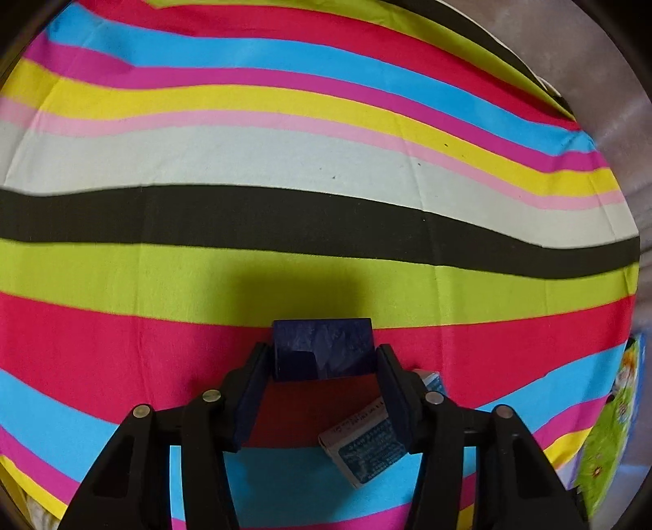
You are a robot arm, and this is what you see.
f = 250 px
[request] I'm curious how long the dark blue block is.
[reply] 4.6 cm
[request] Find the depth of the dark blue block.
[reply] 10.9 cm
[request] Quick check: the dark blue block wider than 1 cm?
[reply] yes
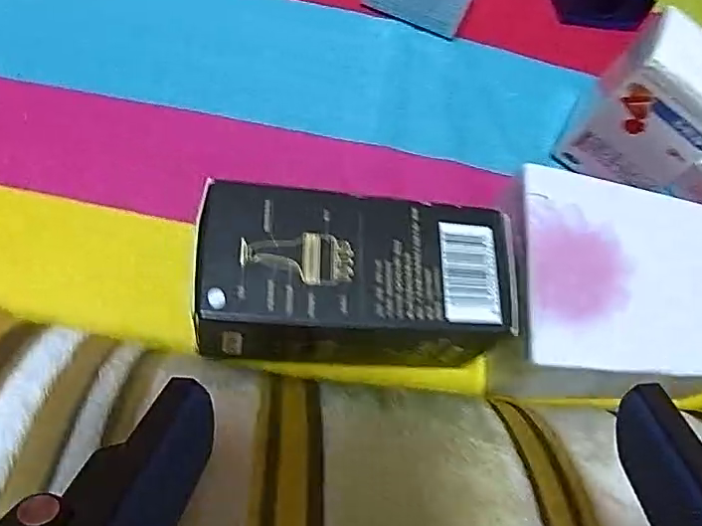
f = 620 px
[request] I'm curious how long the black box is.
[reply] 8.2 cm
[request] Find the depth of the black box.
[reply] 15.0 cm
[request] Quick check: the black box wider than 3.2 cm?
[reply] yes
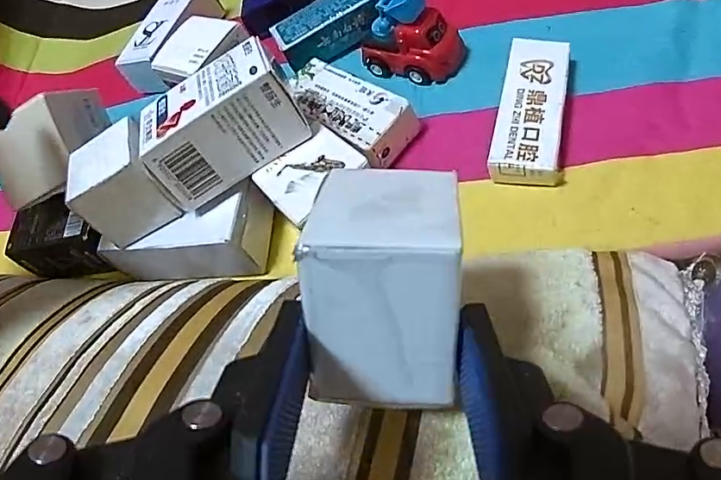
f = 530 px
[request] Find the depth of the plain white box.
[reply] 10.5 cm
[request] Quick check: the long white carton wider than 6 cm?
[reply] no
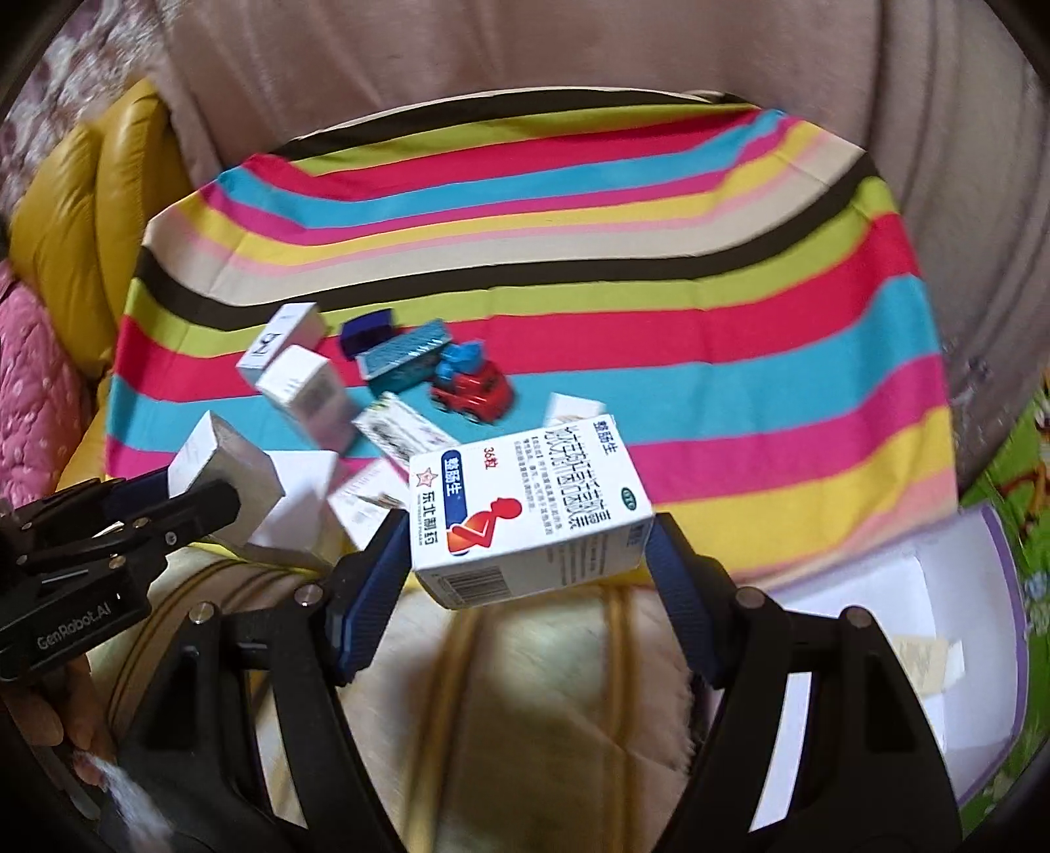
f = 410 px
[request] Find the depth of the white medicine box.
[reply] 10.3 cm
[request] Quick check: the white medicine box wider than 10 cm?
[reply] no
